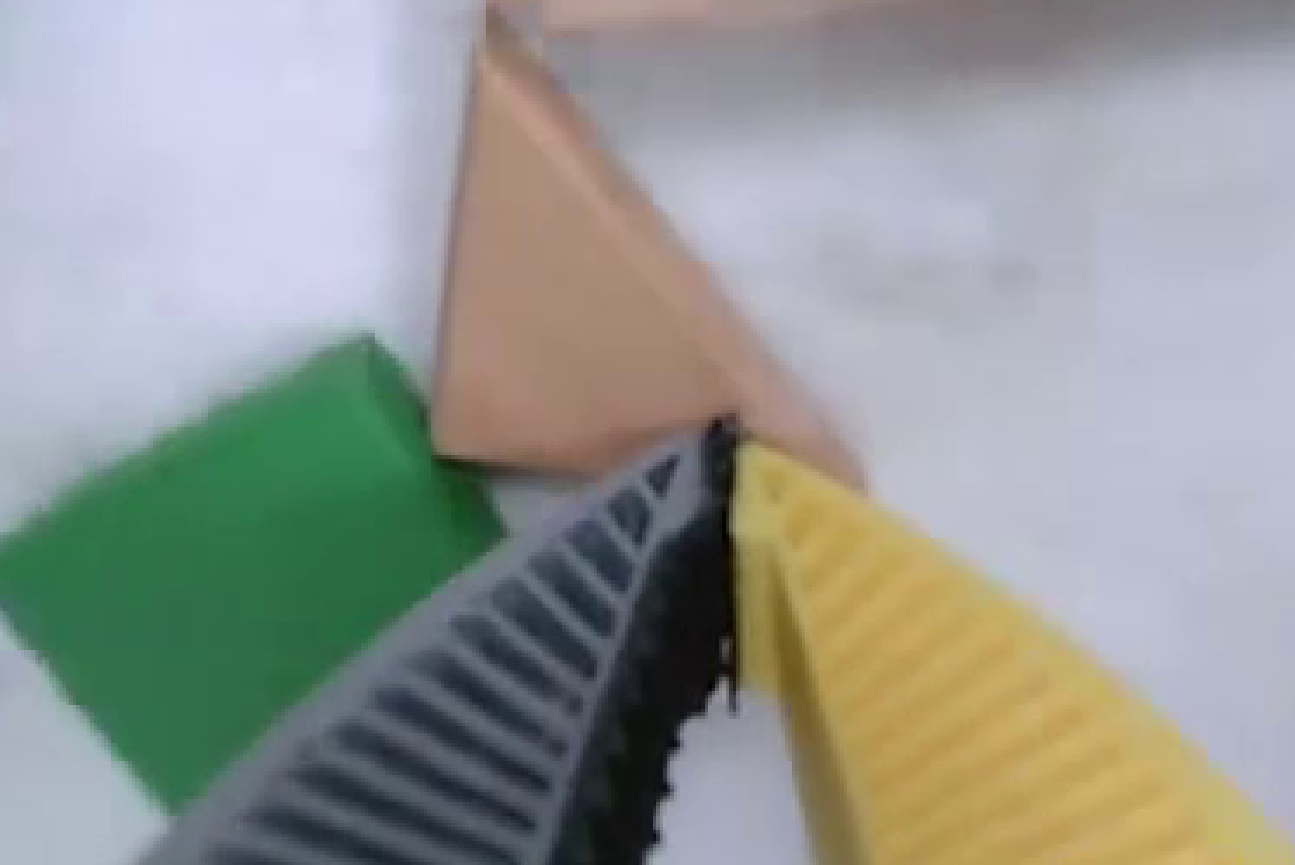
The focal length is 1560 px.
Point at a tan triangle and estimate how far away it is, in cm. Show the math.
Pixel: (567, 290)
Opposite edges: (434, 436), (678, 241)
Apparent size = √((678 - 434)² + (436 - 241)²) = 312 px
Actual size ≈ 2.4 cm
Distance = focal length · actual size / apparent size = 1560 · 2.4 / 312 = 12.0 cm
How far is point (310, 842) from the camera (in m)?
0.085
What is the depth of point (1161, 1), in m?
0.114
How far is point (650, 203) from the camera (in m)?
0.119
